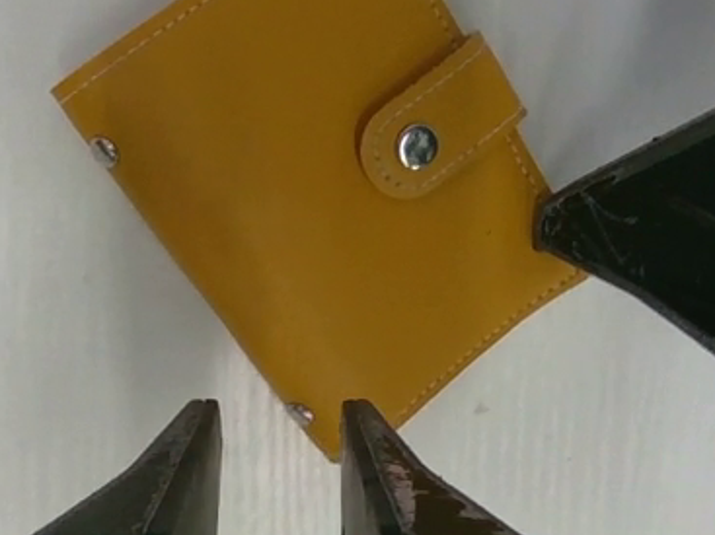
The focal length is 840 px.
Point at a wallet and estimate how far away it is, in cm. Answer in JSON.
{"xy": [297, 115], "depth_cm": 17.9}
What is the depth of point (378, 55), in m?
0.180
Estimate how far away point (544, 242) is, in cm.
18.8
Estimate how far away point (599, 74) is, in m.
0.206
